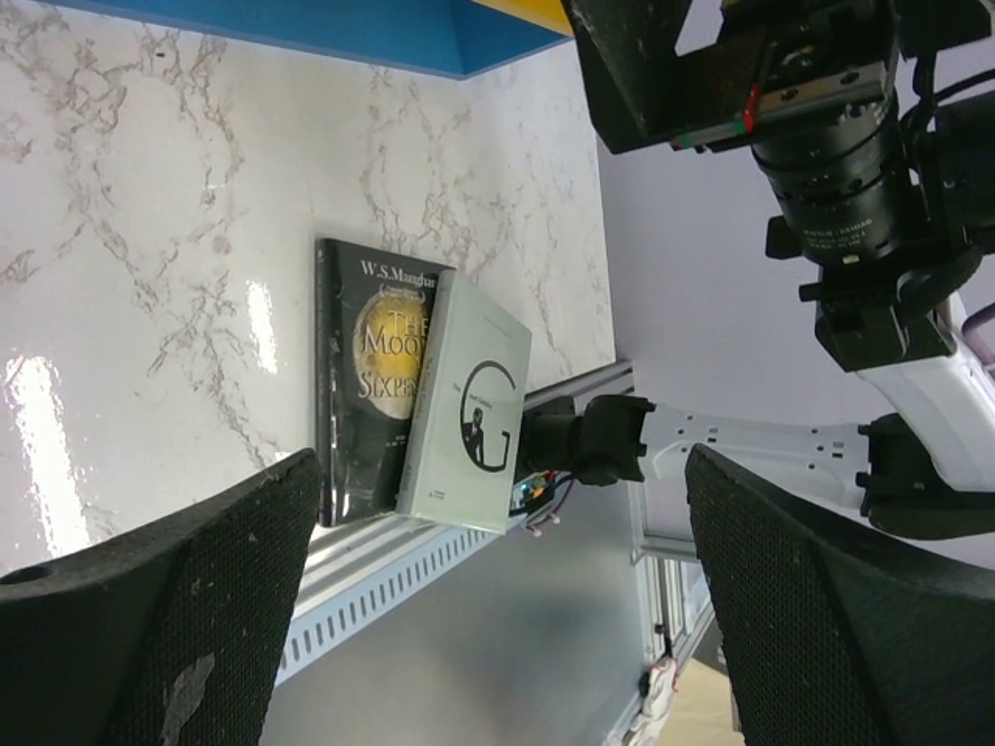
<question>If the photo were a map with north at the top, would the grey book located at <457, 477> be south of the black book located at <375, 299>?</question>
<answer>Yes.</answer>
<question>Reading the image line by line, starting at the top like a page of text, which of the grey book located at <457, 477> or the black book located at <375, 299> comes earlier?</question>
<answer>The black book.</answer>
